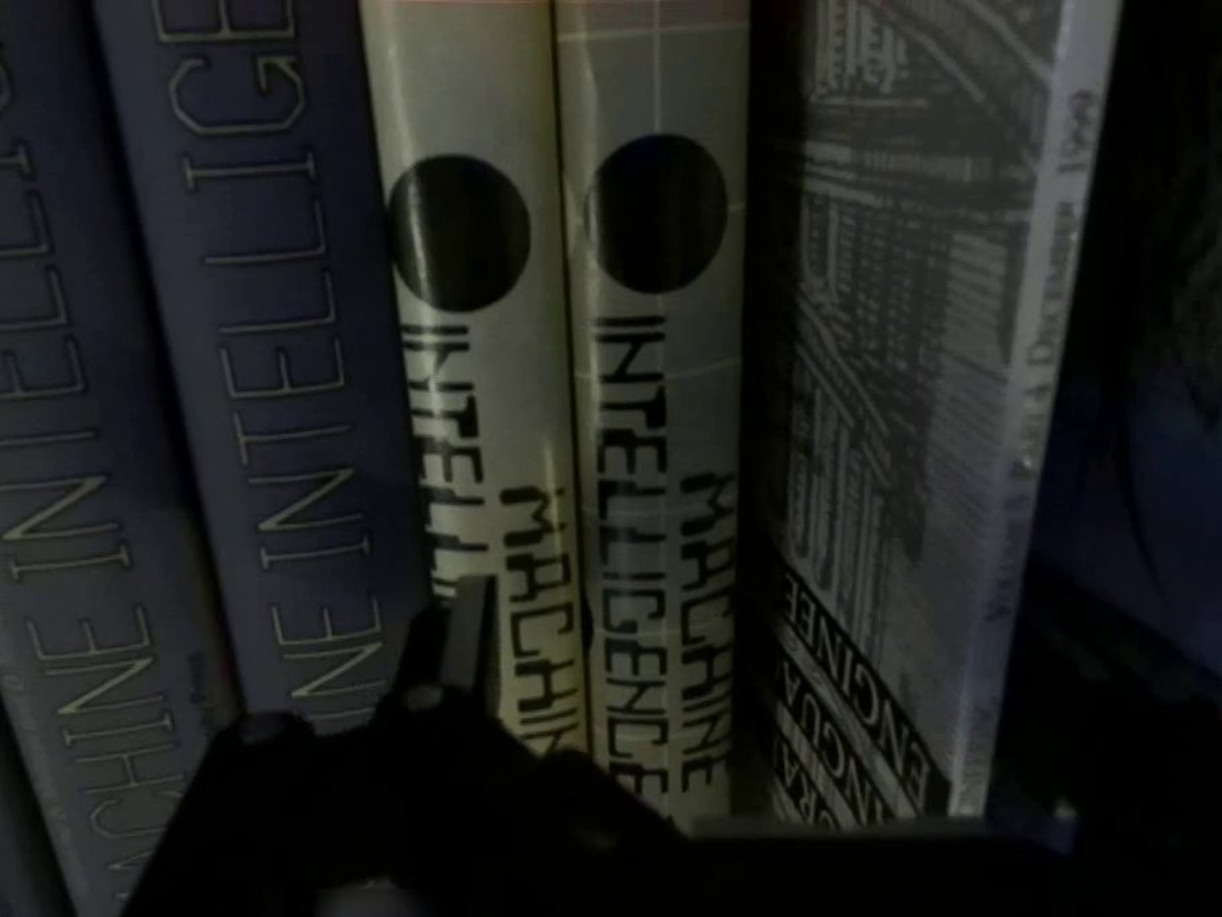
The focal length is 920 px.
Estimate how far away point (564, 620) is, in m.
0.172
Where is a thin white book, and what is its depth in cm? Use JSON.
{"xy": [657, 51], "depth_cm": 13.2}
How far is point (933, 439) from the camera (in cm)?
12.3
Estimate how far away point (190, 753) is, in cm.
17.2
